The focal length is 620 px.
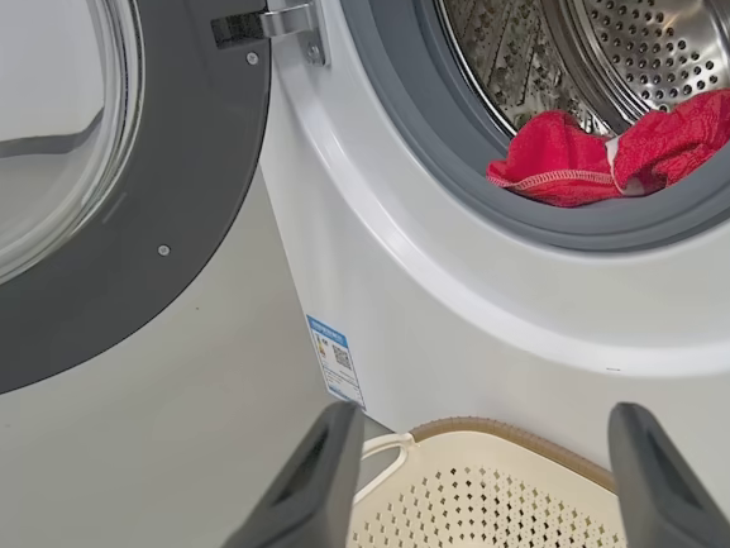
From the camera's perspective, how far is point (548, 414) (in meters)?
0.45

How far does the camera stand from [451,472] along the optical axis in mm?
514

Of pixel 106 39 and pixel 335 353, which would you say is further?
pixel 335 353

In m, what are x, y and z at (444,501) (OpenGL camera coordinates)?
(0.068, -0.201, -0.524)

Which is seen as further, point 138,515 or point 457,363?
point 138,515

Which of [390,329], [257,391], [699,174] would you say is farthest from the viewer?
[257,391]

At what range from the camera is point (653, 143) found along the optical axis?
1.223ft

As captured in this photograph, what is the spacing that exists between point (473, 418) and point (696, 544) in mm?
440

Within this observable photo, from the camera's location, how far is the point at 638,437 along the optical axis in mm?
87

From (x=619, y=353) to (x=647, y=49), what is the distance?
42.9 cm

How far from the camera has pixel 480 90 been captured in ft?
1.67

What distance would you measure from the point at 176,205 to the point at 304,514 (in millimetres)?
423

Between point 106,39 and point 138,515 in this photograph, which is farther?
point 138,515

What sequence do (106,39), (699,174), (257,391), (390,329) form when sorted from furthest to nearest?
(257,391), (390,329), (106,39), (699,174)

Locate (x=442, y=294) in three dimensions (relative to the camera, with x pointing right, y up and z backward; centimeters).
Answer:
(6.0, -1.6, -49.0)

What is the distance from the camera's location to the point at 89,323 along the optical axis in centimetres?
47.6

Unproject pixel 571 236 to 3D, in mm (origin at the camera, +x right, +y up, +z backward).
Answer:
(129, 25, -386)

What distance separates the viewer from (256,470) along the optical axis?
0.69m

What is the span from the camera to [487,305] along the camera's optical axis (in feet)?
1.54

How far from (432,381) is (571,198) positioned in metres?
0.22

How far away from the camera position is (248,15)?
47.0cm

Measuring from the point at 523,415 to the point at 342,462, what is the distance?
41.0 cm

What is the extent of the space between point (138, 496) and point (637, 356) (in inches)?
22.11
